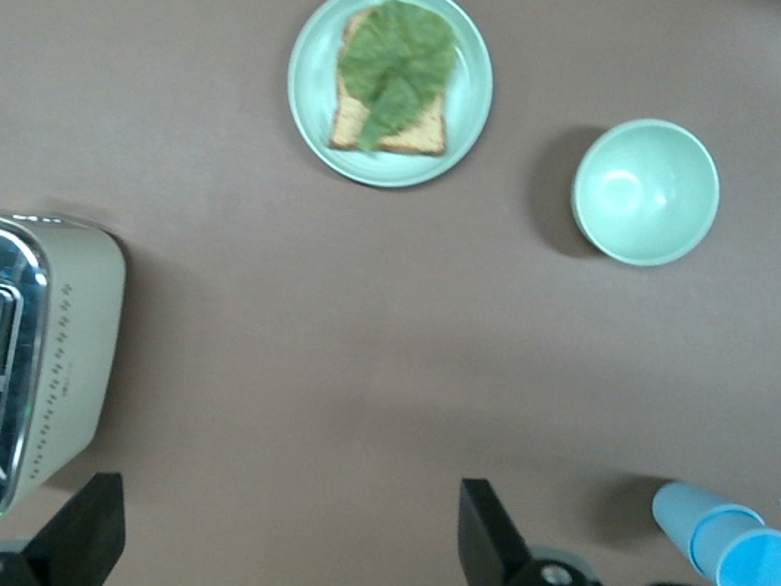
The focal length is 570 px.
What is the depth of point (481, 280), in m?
0.598
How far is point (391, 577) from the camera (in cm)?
62.7
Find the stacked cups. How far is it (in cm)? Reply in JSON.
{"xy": [730, 545], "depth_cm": 49.4}
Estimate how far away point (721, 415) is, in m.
0.606
